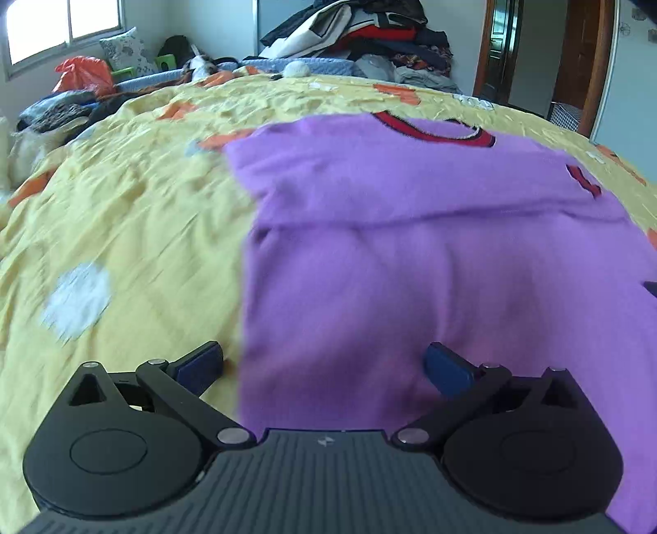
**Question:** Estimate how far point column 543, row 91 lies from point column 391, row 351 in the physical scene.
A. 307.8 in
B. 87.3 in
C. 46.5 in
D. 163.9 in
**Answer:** D. 163.9 in

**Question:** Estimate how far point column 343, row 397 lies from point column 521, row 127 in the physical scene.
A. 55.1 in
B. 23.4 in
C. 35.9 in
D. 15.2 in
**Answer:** B. 23.4 in

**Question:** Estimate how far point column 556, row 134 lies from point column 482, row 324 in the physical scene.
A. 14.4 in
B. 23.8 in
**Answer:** B. 23.8 in

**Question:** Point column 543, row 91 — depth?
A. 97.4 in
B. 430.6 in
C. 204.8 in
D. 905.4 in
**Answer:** A. 97.4 in

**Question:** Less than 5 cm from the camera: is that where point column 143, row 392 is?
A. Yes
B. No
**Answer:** B. No

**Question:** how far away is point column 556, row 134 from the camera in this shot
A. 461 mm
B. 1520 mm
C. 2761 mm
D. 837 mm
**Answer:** A. 461 mm

